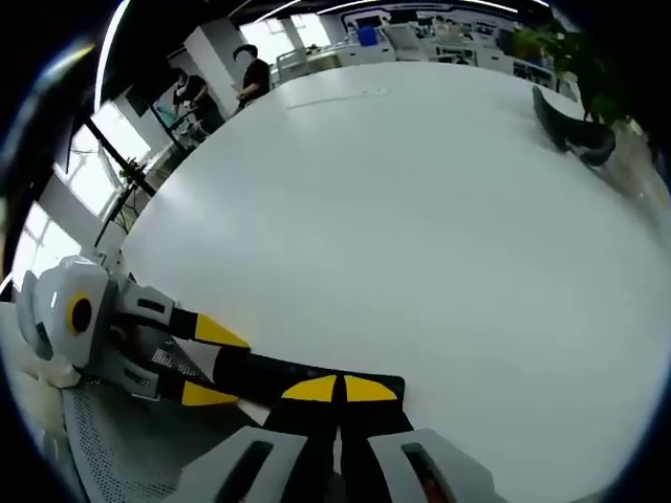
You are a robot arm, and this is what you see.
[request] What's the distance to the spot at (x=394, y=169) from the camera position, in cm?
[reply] Close to 22.6 centimetres.
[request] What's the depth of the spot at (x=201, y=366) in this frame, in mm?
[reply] Estimated at 174 millimetres.
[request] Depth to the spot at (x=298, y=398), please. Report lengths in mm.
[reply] It's 82 millimetres away.
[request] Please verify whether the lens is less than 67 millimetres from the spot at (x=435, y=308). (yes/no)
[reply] No
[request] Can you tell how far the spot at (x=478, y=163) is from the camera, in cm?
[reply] The depth is 19.6 centimetres.
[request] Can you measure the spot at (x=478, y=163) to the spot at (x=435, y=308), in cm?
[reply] ~18.5 centimetres
